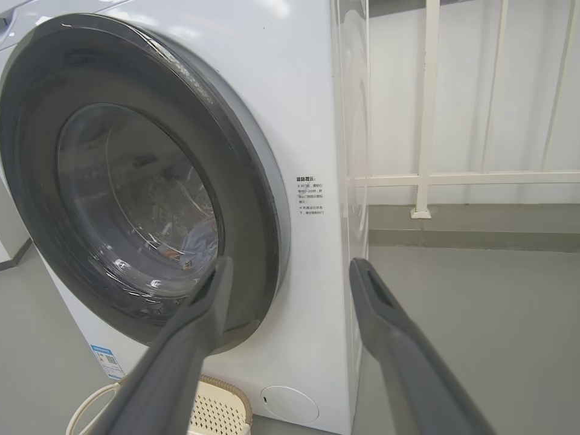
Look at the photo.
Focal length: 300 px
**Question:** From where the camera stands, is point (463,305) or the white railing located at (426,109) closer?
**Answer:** point (463,305)

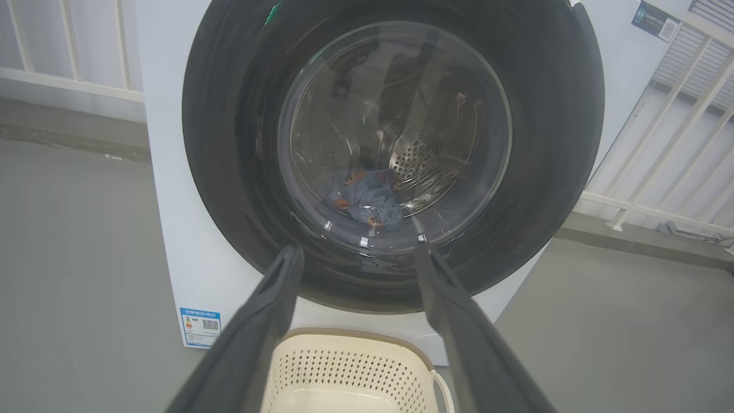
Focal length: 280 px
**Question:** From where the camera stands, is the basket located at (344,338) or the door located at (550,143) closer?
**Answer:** door

